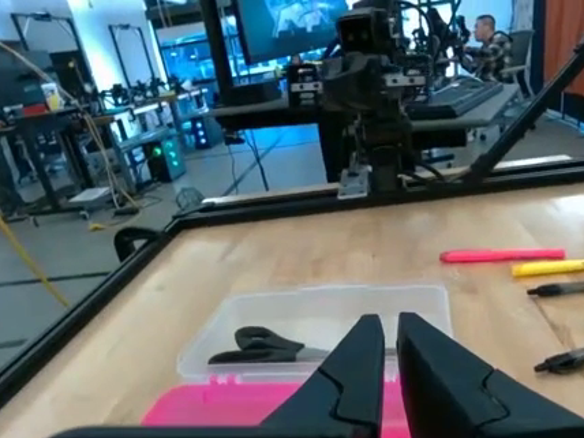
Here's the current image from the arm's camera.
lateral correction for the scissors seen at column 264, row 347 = Left
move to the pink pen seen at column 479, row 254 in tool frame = 15 cm right / 12 cm down / 39 cm forward
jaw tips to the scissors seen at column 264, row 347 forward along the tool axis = 24 cm
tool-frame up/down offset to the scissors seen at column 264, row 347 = 16 cm down
